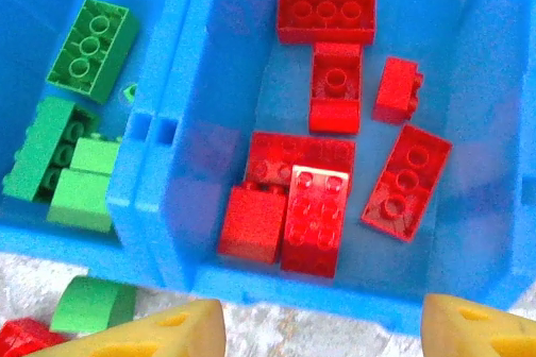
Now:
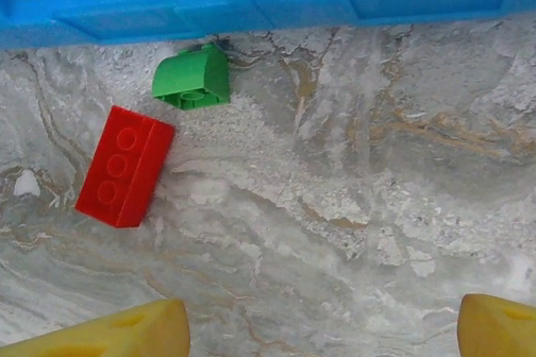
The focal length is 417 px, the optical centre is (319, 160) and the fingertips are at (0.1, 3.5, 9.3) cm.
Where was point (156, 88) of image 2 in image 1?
[57, 321]
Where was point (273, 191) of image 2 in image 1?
out of view
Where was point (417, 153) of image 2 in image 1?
out of view
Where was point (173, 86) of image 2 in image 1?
[75, 324]
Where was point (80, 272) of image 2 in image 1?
out of view
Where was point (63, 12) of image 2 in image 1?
out of view
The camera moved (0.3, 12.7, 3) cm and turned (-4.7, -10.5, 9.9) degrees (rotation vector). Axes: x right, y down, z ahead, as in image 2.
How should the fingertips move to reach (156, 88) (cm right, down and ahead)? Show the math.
Match in image 1: (57, 321)
Lens distortion: small
Corrected for the turn = (57, 321) rotated by (4.7, 10.5, -9.9) degrees = (183, 303)
Disparity in y = 303 - 88 = 215 px
Pixels from centre = 303 - 160 = 143 px
Depth = (focal length * move down - pixels from centre * move ahead) / disparity = (417 * 12.7 - 143 * 3) / 215 = (5295.9 - 429) / 215 = 4866.9 / 215 = 22.6 cm
Right of the camera = (x - centre x) * depth / focal length = (156 - 319) * 22.6 / 417 = -8.8 cm
Down from the camera = (y - centre y) * depth / focal length = (88 - 160) * 22.6 / 417 = -3.9 cm
Offset = (right, down, depth) - fingertips = (-8.8, -3.9, 22.6) - (0.1, 3.5, 9.3) = (-8.9, -7.4, 13.3) cm
Between the fingers? no
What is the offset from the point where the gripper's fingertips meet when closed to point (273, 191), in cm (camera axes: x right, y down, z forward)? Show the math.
Match in image 1: out of view, so can't triangulate
Depth ~ 23.3 cm
Right of the camera = (x - centre x) * depth / focal length = (273 - 319) * 23.3 / 417 = -2.6 cm
Down from the camera = (y - centre y) * depth / focal length = (191 - 160) * 23.3 / 417 = 1.7 cm
Offset = (right, down, depth) - fingertips = (-2.6, 1.7, 23.3) - (0.1, 3.5, 9.3) = (-2.7, -1.8, 14.0) cm
Between the fingers? no
